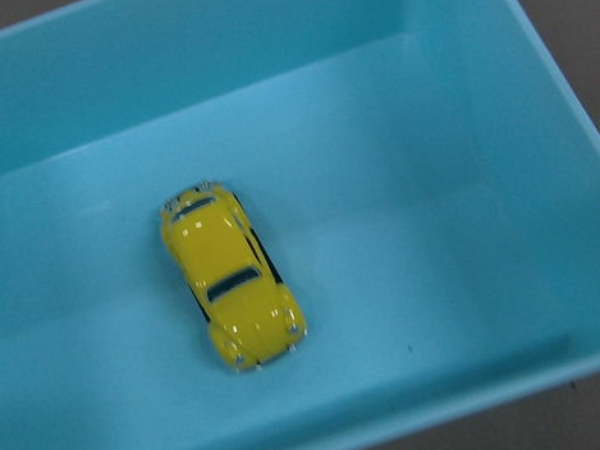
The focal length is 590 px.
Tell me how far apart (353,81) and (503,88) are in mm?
96

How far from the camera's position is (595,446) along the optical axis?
0.883 ft

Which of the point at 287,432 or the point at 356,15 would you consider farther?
the point at 356,15

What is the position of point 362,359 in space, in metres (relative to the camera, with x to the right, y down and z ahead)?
(0.031, 0.066, 0.292)

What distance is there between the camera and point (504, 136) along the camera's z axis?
0.959ft

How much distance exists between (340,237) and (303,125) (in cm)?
7.2

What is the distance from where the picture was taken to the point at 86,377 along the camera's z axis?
12.06 inches

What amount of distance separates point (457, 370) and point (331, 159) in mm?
131

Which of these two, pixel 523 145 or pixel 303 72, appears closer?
pixel 523 145

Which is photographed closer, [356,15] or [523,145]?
[523,145]

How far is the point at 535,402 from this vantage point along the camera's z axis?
278mm

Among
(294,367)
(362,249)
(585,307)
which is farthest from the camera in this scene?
(362,249)

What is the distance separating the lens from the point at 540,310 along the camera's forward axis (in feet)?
0.953

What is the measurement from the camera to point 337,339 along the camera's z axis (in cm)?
29.7

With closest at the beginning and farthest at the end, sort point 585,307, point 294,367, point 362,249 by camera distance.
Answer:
point 585,307 < point 294,367 < point 362,249

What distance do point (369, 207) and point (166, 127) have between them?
0.428 ft

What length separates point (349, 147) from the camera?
0.337 metres

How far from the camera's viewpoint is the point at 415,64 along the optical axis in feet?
1.139

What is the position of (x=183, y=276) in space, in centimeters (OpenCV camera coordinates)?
(-6.3, 2.8, 31.9)

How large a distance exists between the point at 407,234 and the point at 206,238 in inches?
4.15

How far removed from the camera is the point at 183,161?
0.343 m

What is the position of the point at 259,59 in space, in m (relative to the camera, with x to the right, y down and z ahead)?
(-0.023, -0.095, 0.337)

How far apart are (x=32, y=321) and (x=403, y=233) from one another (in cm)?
20.9
